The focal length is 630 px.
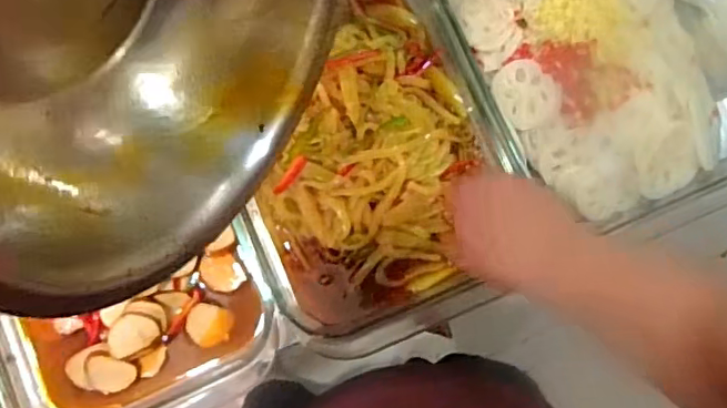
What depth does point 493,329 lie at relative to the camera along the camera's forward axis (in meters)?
1.454

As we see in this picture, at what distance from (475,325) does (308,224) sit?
3.183 feet

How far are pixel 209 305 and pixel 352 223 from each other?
0.161 metres

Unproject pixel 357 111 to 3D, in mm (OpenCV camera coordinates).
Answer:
(-5, -82, 548)

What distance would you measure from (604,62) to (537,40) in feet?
0.212

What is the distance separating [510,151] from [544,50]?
10.0 centimetres

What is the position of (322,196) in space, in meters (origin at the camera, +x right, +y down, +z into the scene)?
(-0.037, -0.007, 0.571)

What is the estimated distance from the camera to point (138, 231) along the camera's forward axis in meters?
0.393

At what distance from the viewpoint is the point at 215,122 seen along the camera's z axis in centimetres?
45.2

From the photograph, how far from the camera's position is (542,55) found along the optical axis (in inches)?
22.56

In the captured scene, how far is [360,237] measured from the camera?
1.865 feet

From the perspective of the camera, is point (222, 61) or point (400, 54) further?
point (400, 54)

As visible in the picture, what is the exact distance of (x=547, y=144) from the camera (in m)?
0.578

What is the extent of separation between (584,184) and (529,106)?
0.090m

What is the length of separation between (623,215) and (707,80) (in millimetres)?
174

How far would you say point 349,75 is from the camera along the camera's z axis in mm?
554

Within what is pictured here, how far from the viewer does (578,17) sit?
55.7 cm

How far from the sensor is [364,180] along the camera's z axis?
21.91 inches

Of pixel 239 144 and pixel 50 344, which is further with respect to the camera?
pixel 50 344

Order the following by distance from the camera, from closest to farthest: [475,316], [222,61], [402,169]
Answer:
1. [222,61]
2. [402,169]
3. [475,316]

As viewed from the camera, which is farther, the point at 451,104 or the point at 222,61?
the point at 451,104

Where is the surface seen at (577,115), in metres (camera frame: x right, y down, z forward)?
(0.198, -0.082, 0.568)

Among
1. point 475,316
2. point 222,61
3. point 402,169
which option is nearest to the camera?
point 222,61
